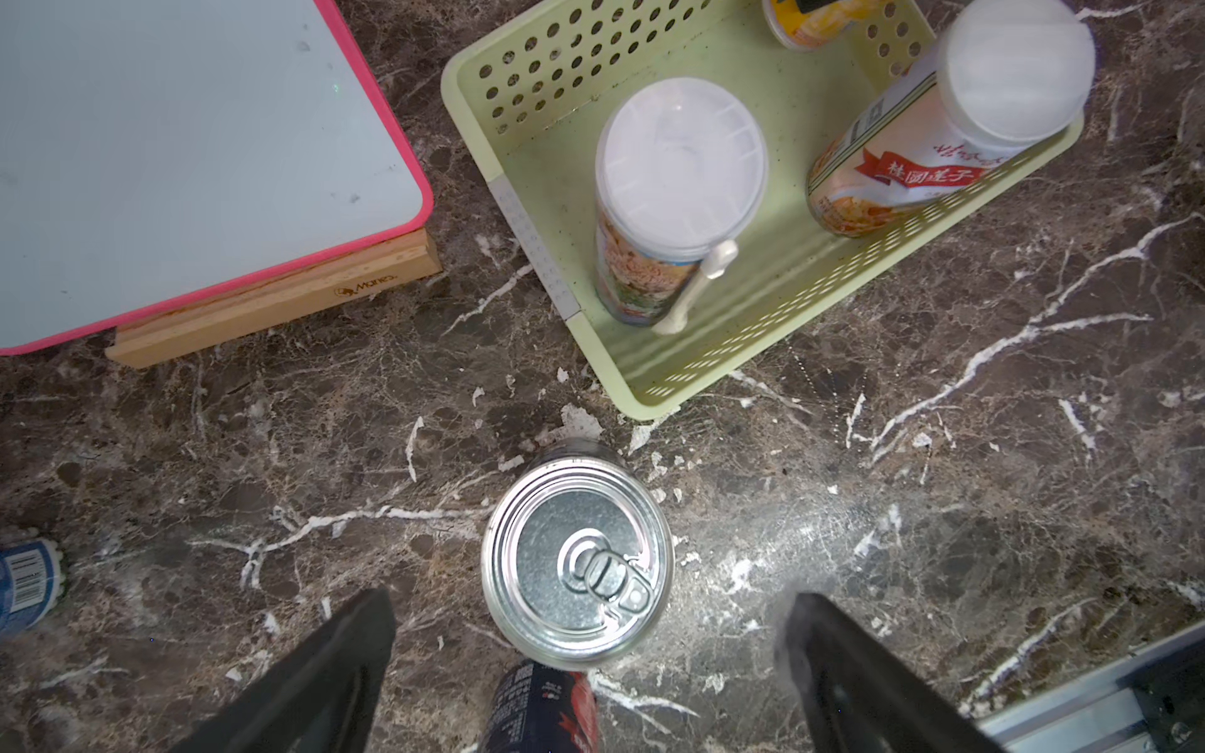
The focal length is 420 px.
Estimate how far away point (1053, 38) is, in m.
0.185
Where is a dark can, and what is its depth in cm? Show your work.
Position in the image: (546, 707)
Edge pixels: (492, 706), (596, 706)
Size in pixels = 596 − 492 = 104 px
True size ≈ 6.5 cm
Distance = focal length × true size ÷ size in pixels = 420 × 6.5 ÷ 104 = 26.2 cm
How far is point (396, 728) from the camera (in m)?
0.287
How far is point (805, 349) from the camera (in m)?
0.303
